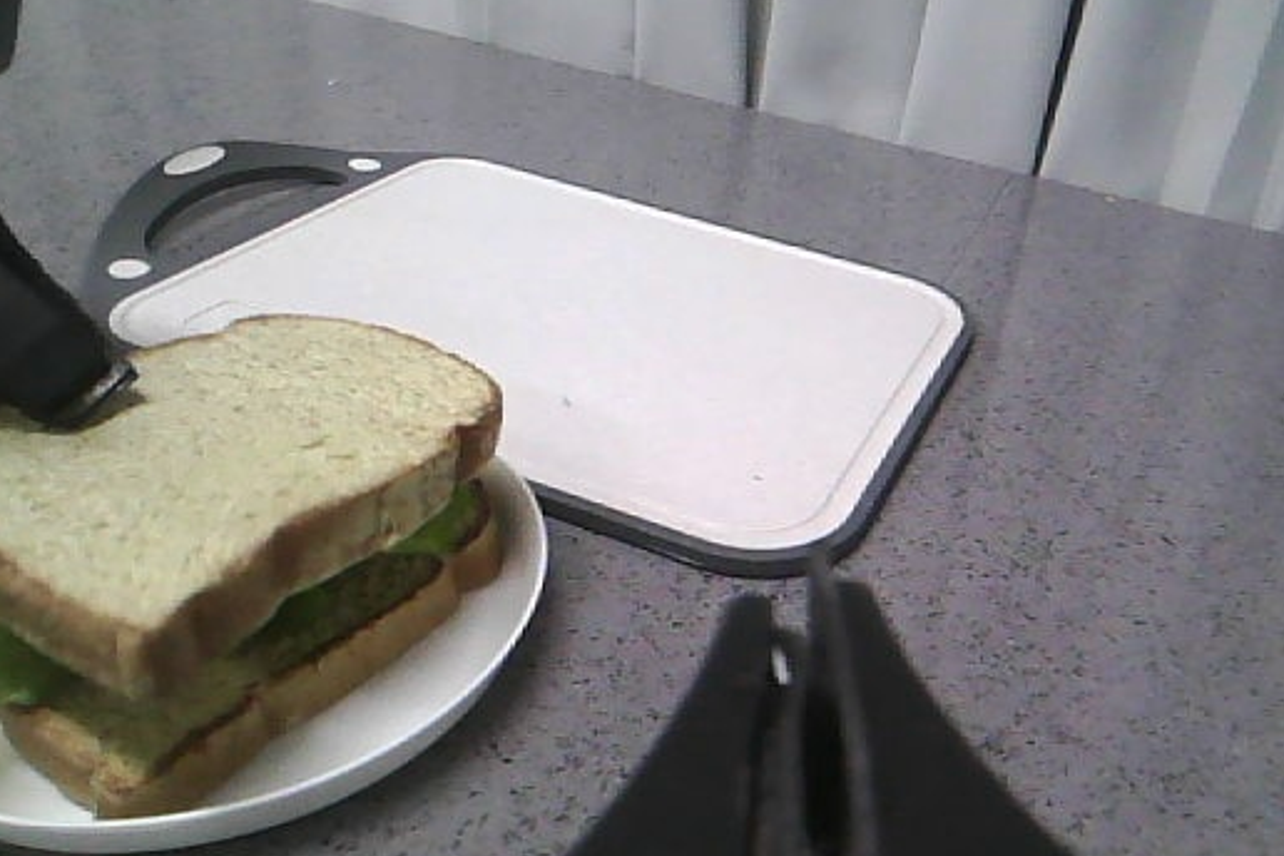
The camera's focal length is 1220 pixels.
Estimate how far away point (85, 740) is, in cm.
28.8
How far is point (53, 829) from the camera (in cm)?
26.9
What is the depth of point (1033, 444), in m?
0.497
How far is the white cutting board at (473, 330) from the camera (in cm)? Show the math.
Actual size ≈ 31.2 cm
Endpoints: (211, 259), (909, 450)
Size in pixels = √((909 − 211)² + (450 − 259)²) = 724 px
Depth = focal length × actual size / size in pixels = 1220 × 31.2 / 724 = 52.6 cm
